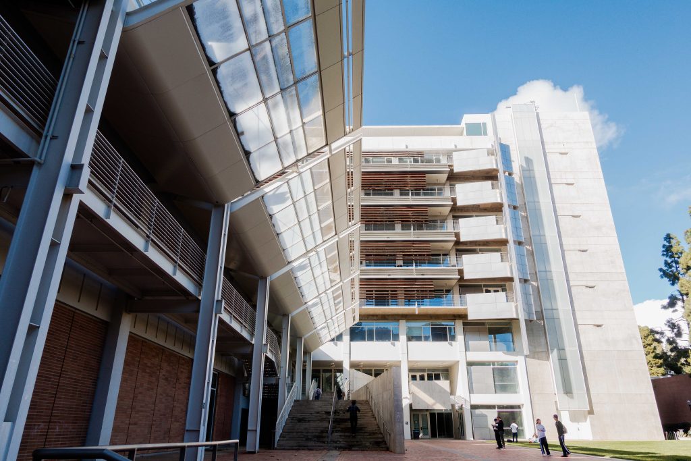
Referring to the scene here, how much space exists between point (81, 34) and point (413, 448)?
20.3 metres

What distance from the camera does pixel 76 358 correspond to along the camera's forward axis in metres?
10.6

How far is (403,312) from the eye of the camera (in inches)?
1529

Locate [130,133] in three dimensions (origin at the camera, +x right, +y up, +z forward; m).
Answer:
(-4.43, 2.00, 9.73)

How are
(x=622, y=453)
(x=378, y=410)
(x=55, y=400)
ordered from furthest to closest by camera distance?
(x=378, y=410) > (x=622, y=453) > (x=55, y=400)

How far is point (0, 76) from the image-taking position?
6109 millimetres

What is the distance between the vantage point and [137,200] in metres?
9.45

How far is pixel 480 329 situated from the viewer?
3822 centimetres

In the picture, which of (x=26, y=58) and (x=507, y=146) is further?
(x=507, y=146)

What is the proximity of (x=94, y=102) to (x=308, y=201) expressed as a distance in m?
10.5

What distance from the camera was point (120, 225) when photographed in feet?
27.2

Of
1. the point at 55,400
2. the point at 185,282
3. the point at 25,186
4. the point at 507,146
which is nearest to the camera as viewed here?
the point at 25,186

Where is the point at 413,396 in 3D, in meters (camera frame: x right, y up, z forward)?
(5.18, -12.55, 35.69)

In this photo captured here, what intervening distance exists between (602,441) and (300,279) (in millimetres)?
25153

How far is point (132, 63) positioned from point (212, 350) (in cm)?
663

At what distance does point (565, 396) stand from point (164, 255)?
34.1 m

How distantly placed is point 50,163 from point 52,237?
0.93 m

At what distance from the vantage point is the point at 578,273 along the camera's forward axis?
1558 inches

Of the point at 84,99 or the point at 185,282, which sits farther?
the point at 185,282

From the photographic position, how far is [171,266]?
1073 centimetres

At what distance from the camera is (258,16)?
8750 millimetres

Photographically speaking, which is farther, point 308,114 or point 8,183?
point 308,114

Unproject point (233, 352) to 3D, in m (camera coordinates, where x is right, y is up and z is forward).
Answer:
(-5.01, -5.47, 21.16)
